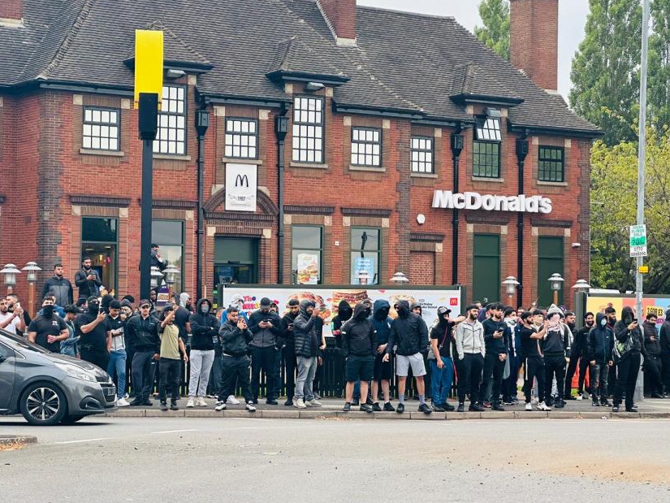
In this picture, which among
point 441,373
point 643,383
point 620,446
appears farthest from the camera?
point 643,383

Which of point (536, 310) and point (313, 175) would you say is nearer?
point (536, 310)

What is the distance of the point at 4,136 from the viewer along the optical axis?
121ft

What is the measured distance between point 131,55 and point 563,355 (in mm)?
17764

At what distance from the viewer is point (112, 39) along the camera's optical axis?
37.1 metres

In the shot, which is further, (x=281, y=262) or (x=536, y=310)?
(x=281, y=262)

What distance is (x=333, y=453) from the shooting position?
15457 millimetres

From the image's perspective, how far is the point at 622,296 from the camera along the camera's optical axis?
32751 millimetres

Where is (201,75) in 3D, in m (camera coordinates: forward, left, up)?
(37.49, 3.67, 4.81)

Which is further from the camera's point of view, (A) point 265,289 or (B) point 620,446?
(A) point 265,289

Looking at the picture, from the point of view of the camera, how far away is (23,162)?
36586 mm

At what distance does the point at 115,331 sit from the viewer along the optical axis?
22.2 m

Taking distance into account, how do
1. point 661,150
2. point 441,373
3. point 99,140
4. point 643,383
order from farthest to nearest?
point 661,150 → point 99,140 → point 643,383 → point 441,373

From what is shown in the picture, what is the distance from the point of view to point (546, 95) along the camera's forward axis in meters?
46.1

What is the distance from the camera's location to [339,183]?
3938 cm

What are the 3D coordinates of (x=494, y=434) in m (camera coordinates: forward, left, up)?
(18.16, -2.13, -2.43)

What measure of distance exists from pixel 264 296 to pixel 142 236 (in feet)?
14.8

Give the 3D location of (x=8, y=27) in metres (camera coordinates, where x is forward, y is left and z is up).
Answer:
(38.47, 9.16, 6.29)

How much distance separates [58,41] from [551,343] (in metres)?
19.3

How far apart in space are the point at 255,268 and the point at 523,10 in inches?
596

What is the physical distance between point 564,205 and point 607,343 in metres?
21.1

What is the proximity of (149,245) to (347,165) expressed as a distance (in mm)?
15784

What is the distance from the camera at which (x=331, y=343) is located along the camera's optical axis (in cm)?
2804
